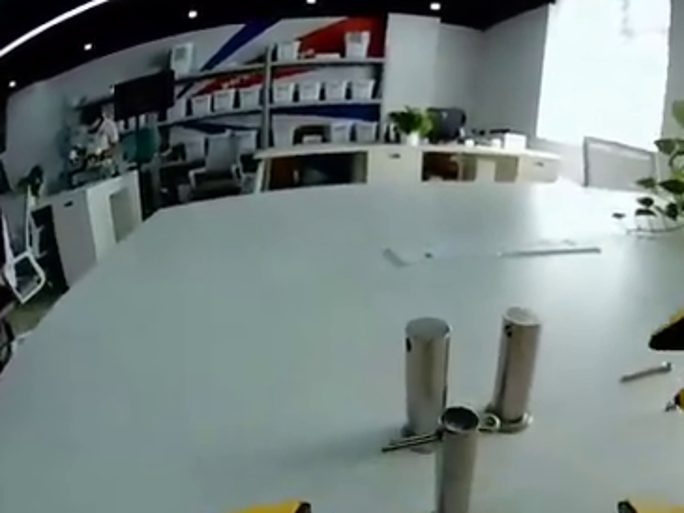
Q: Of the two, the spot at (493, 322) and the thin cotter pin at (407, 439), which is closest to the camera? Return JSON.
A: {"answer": "thin cotter pin at (407, 439)"}
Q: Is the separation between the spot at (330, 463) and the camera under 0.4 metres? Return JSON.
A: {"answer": true}
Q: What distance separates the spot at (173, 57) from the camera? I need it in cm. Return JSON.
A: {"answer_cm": 443.6}
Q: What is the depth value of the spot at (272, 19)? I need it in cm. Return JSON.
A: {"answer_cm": 481.6}
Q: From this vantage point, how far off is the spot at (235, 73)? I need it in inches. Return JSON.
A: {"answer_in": 190.2}
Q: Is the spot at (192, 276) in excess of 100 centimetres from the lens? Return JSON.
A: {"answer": false}
